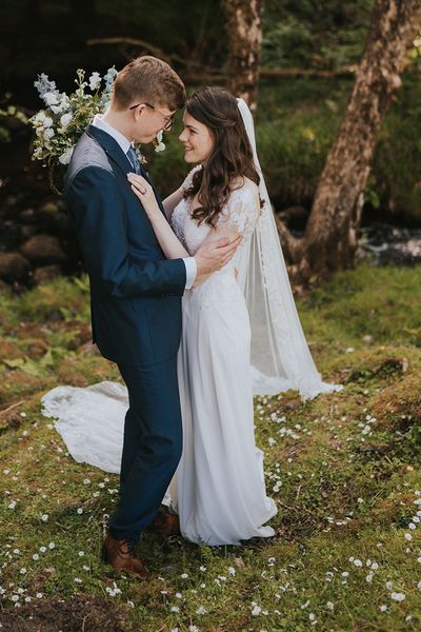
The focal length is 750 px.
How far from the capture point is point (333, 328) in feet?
24.2

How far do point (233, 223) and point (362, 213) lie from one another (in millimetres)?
7169

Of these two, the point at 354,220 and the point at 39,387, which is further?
the point at 354,220

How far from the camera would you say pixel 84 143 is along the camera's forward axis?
10.9 feet

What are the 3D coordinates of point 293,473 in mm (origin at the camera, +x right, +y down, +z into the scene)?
(514, 978, 4641)

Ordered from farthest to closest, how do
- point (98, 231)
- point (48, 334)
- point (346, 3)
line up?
point (346, 3)
point (48, 334)
point (98, 231)

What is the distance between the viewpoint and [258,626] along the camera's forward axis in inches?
135

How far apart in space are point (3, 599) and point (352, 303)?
16.6 feet

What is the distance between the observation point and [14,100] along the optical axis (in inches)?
516

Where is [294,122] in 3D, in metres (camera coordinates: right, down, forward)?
(1.27, -2.94, 11.35)

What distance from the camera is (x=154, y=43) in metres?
15.6

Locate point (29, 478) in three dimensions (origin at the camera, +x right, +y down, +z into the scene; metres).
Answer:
(-1.15, 1.04, 4.75)

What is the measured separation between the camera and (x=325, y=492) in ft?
14.5

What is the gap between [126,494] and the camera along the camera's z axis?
3.76 m

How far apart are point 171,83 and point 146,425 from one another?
5.24ft

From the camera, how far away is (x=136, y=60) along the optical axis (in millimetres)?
3332

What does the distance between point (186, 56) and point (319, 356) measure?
9.76m

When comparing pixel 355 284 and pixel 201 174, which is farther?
pixel 355 284

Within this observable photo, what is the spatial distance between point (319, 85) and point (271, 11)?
9.84ft

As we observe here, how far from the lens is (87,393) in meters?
5.77

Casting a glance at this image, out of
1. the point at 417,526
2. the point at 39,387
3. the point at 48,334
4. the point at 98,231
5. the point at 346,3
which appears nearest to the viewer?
the point at 98,231

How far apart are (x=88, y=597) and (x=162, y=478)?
664 millimetres

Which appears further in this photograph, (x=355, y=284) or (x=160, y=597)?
(x=355, y=284)
